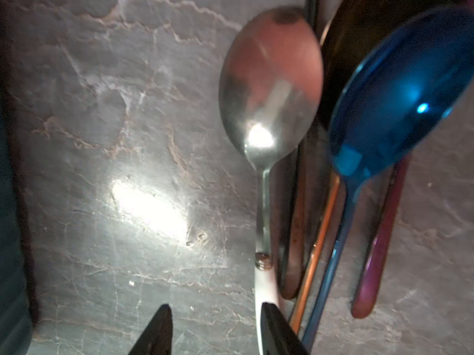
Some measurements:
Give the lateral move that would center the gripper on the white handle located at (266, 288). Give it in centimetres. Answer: right 2.4 centimetres
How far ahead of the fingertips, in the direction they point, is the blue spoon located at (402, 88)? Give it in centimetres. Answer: 1.0 centimetres
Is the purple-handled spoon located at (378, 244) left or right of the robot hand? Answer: right
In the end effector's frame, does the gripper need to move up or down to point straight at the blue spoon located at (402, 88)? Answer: up
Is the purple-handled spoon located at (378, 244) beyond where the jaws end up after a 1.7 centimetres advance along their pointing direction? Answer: yes
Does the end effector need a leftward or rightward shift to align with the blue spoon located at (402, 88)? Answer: right
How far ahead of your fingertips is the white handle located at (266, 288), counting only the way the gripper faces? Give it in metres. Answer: 0.015 metres
